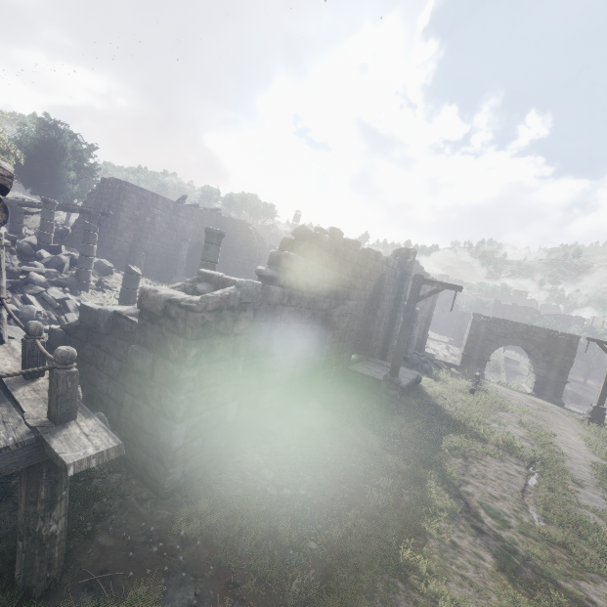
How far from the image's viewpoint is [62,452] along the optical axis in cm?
291

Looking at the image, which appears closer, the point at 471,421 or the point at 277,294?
the point at 277,294

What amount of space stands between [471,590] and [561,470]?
22.6 feet

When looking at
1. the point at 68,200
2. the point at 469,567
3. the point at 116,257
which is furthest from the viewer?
the point at 68,200

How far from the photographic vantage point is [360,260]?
1090 cm

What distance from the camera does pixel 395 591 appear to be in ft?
13.5

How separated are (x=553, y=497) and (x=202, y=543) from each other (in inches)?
314

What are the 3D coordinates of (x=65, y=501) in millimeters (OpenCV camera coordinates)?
(-2653, 2208, 3455)

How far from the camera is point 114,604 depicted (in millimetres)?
3230

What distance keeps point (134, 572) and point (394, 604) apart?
325 centimetres

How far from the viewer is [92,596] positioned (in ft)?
11.3

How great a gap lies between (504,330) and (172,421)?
1156 inches

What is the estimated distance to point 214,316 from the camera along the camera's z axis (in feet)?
16.5

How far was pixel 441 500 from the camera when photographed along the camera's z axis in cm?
629

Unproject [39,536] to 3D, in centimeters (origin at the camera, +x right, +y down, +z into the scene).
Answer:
(-276, 244, 325)

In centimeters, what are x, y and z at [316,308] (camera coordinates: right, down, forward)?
(36, 14, 891)

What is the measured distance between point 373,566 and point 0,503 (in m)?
5.22

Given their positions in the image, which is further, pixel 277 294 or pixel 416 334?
pixel 416 334

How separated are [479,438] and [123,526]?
979cm

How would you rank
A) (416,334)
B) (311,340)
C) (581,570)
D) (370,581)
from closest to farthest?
(370,581), (581,570), (311,340), (416,334)

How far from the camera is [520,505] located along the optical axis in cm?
679

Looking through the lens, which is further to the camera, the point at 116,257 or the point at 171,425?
the point at 116,257

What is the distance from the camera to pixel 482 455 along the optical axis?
8.70 meters
